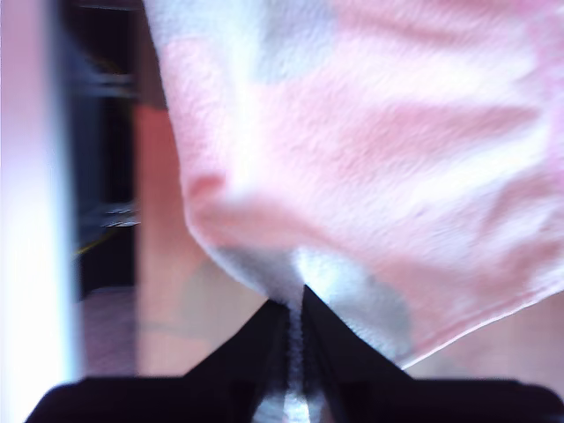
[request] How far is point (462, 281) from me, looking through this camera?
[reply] about 175 millimetres
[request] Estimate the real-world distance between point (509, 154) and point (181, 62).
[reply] about 139 millimetres
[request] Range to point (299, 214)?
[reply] about 158 millimetres
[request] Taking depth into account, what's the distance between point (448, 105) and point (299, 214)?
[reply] about 78 millimetres
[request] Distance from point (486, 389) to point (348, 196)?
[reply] about 112 millimetres
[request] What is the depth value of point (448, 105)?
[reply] about 167 millimetres
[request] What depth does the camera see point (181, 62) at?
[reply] about 140 millimetres
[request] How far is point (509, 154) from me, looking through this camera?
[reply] about 172 millimetres
